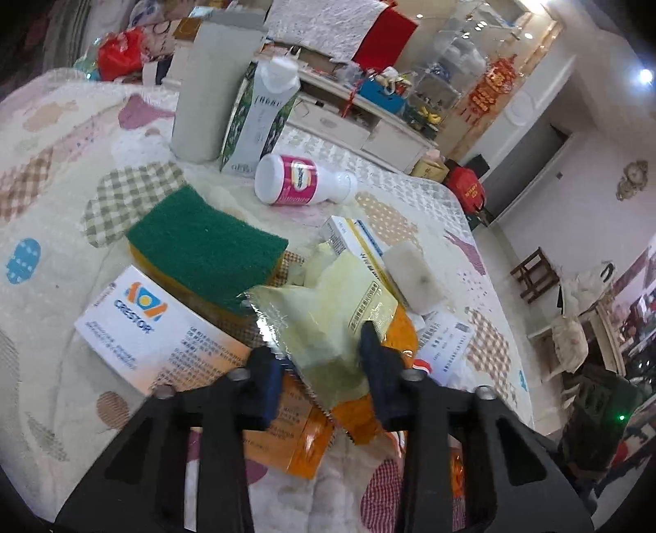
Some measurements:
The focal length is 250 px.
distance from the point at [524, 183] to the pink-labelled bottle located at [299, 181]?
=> around 432.4 centimetres
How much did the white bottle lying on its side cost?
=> I can't tell its price from the photo.
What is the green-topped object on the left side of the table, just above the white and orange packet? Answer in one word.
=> Sponge
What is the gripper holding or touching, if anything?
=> Possibly the pale yellow and orange packet
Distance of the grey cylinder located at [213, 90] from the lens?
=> around 17.6 centimetres
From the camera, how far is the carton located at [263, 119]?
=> around 20.3 centimetres
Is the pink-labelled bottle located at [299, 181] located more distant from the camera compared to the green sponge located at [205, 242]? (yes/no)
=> yes
